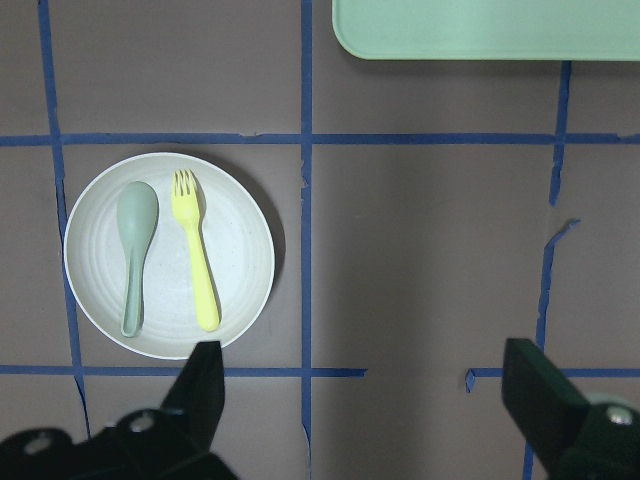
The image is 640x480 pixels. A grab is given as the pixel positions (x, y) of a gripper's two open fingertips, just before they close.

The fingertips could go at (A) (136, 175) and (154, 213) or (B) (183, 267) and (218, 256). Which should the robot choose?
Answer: B

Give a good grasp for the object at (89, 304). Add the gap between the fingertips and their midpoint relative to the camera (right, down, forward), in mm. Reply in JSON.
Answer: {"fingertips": [[175, 253], [222, 248]], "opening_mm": 47, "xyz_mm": [-126, 12, 456]}

